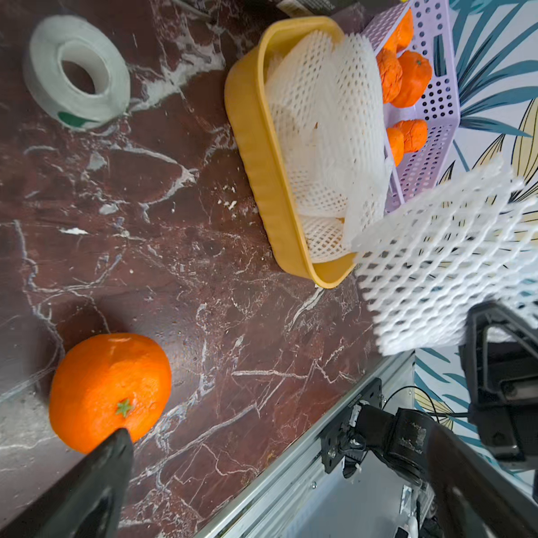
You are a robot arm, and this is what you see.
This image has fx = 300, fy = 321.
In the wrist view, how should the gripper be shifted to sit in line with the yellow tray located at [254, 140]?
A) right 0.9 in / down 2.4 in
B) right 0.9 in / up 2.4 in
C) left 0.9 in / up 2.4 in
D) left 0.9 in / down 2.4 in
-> C
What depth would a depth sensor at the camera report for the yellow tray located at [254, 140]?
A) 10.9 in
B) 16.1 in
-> A
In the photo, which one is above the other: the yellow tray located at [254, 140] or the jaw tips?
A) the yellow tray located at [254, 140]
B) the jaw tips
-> A
